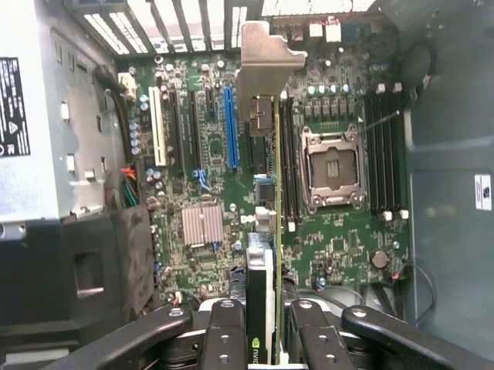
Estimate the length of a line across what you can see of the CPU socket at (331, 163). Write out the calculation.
Physical span ≈ 8.3 cm
Edge pixels: (330, 133), (334, 204)
Span in the image = sqrt((334 - 330)^2 + (204 - 133)^2) = 71 px
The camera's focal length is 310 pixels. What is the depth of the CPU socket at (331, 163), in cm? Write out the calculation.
Distance = focal length * physical span / span in the image = 310 * 8.3 / 71 = 36.2 cm
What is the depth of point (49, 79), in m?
0.208
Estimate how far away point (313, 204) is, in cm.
35.7
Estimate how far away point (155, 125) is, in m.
0.333
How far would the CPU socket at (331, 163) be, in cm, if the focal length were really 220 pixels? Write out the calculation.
Distance = focal length * physical span / span in the image = 220 * 8.3 / 71 = 25.7 cm
